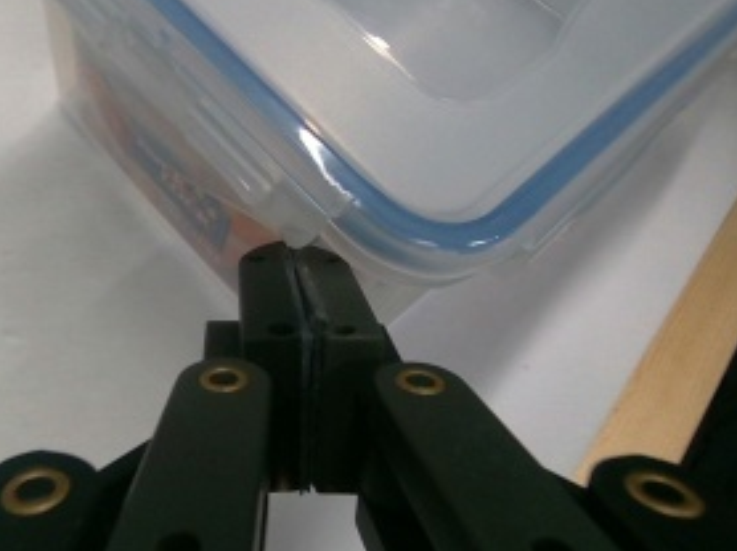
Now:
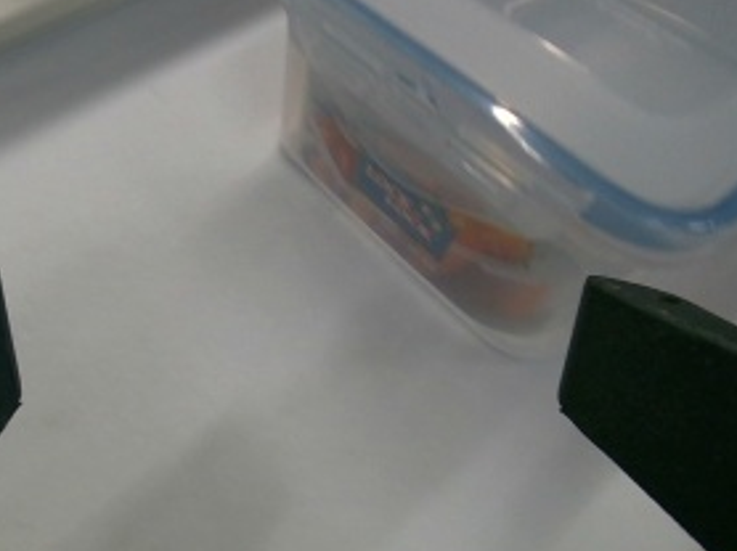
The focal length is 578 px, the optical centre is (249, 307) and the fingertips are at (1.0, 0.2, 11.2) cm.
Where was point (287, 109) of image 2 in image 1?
[58, 59]
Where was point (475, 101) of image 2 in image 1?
[222, 69]
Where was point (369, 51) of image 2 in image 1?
out of view
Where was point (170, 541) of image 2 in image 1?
out of view
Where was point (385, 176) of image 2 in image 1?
[155, 149]
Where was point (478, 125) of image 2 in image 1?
[225, 99]
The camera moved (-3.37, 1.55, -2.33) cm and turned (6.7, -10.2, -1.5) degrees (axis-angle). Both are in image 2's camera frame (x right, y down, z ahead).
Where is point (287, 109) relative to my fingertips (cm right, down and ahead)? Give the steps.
Same point in image 1: (58, 59)
Lens distortion: small
With the camera's turn undone = (58, 59) rotated by (-6.7, 10.2, 1.5) degrees = (177, 140)
Shift in x = 177 - 287 = -110 px
Pixels from centre = 177 - 249 = -72 px
Depth = (focal length * move right - pixels from centre * move ahead) / shift = (578 * (-3.37) - (-72) * (-2.33)) / (-110) = (-1947.86 - 167.76) / (-110) = -2115.62 / (-110) = 19.2 cm
Right of the camera = (x - centre x) * depth / focal length = (287 - 249) * 19.2 / 578 = 1.3 cm
Down from the camera = (y - centre y) * depth / focal length = (109 - 307) * 19.2 / 578 = -6.6 cm
From the fingertips = (right, down, depth) - fingertips = (1.3, -6.6, 19.2) - (1.0, 0.2, 11.2) = (0.3, -6.8, 8.0) cm
Would the fingertips close on that exact spot? no
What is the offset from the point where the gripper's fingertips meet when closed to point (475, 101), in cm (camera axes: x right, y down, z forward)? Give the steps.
Same point in image 1: (222, 69)
Lens distortion: small
With the camera's turn undone = (222, 69) rotated by (-6.7, 10.2, 1.5) degrees = (330, 144)
Shift in x = 330 - 475 = -145 px
Pixels from centre = 330 - 249 = 81 px
Depth = (focal length * move right - pixels from centre * move ahead) / shift = (578 * (-3.37) - 81 * (-2.33)) / (-145) = (-1947.86 - (-188.73)) / (-145) = -1759.13 / (-145) = 12.1 cm
Right of the camera = (x - centre x) * depth / focal length = (475 - 249) * 12.1 / 578 = 4.7 cm
Down from the camera = (y - centre y) * depth / focal length = (101 - 307) * 12.1 / 578 = -4.3 cm
From the fingertips = (right, down, depth) - fingertips = (4.7, -4.3, 12.1) - (1.0, 0.2, 11.2) = (3.7, -4.5, 0.9) cm
Would the fingertips close on that exact spot? no
